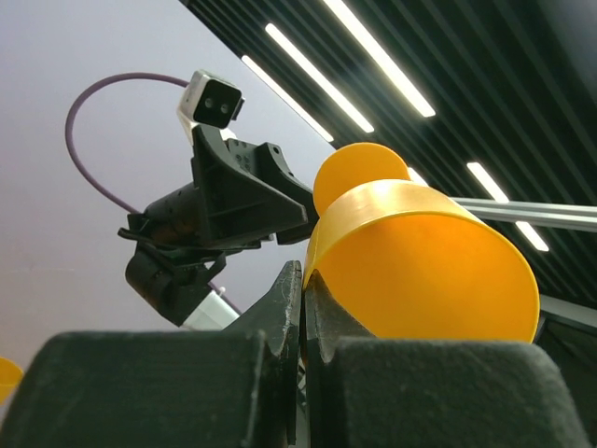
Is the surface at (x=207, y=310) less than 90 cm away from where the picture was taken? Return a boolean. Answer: True
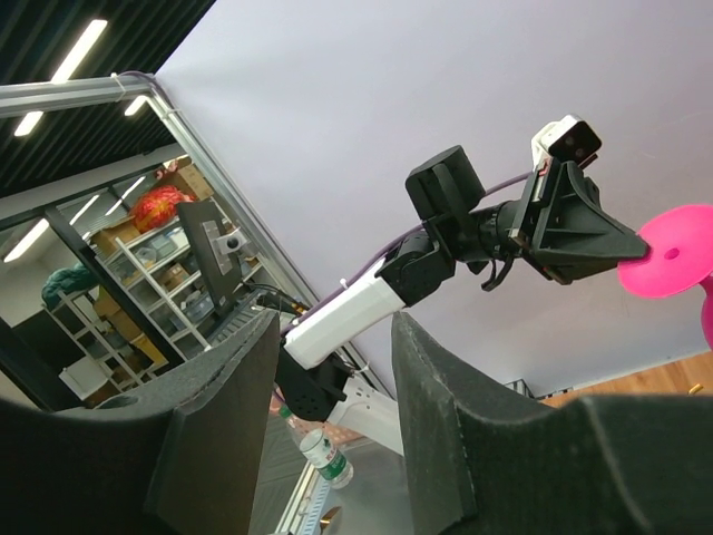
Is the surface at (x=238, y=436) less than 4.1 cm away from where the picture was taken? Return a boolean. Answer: False
